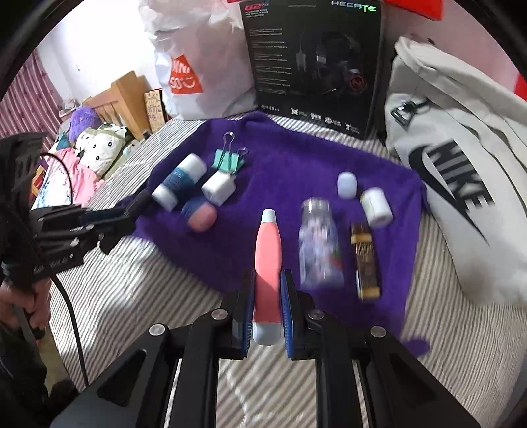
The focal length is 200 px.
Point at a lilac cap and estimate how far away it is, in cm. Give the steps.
Location: (346, 184)
Endpoints: (347, 171), (347, 200)
Span in pixels = 200 - 171 = 29 px
True span ≈ 3.3 cm
Depth = focal length × true span / span in pixels = 200 × 3.3 / 29 = 22.8 cm
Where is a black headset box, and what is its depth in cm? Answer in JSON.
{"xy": [316, 63], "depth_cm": 21.7}
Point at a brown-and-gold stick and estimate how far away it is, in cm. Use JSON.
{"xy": [365, 260], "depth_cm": 17.5}
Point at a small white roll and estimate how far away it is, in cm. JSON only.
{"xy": [376, 207], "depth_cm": 18.4}
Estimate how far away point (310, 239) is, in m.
0.176
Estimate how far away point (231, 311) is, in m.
0.081
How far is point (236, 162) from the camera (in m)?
0.258
